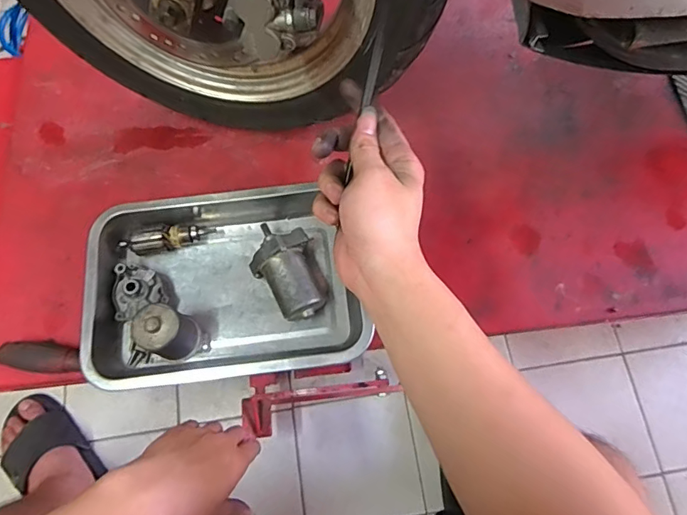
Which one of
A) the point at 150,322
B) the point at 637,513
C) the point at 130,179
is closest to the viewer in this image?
the point at 637,513

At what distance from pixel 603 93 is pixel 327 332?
1.608 feet

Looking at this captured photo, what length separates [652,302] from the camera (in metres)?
0.54

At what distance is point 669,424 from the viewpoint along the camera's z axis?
2.581 ft

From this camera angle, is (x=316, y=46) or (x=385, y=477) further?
(x=385, y=477)

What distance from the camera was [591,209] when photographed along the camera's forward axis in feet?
1.93

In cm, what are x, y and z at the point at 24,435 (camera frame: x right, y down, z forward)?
(-52.7, 29.3, 79.4)

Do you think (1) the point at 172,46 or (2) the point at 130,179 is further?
(2) the point at 130,179

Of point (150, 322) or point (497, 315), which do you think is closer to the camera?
point (150, 322)

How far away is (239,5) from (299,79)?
0.16 meters

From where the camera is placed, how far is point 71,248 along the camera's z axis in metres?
0.59

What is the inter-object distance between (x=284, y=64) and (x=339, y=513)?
27.22 inches

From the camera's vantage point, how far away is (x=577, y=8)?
29.4 cm

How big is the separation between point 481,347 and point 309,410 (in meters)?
0.60

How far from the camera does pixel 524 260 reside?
56.9 centimetres

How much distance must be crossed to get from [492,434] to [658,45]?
0.30 metres

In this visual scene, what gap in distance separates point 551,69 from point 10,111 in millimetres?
752

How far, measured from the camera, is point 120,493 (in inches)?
14.37

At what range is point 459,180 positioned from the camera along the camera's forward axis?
603 millimetres

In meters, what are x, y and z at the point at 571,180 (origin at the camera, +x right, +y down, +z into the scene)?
(0.290, -0.097, 0.597)

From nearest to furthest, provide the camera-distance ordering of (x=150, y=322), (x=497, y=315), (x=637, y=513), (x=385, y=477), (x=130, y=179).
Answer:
(x=637, y=513)
(x=150, y=322)
(x=497, y=315)
(x=130, y=179)
(x=385, y=477)

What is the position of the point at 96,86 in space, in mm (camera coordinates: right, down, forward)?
(-344, -238, 660)

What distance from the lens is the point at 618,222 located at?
22.89 inches
